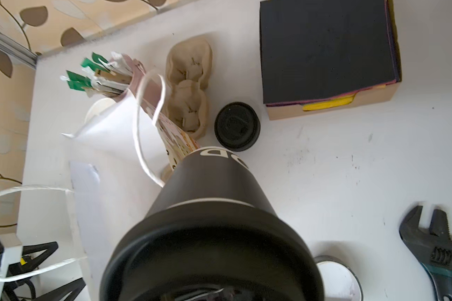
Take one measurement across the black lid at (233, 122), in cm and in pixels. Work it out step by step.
Real size ≈ 8.8 cm
Endpoints: (221, 110), (253, 143)
Size in pixels = √((253 - 221)² + (143 - 110)²) = 46 px
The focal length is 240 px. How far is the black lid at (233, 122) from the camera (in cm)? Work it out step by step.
Depth = focal length × real size / size in pixels = 240 × 8.8 / 46 = 45.9 cm
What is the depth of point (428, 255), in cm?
34.4
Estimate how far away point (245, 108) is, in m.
0.455
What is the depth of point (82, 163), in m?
0.309
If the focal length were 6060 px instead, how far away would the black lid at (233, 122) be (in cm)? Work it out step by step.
Depth = focal length × real size / size in pixels = 6060 × 8.8 / 46 = 1159.3 cm
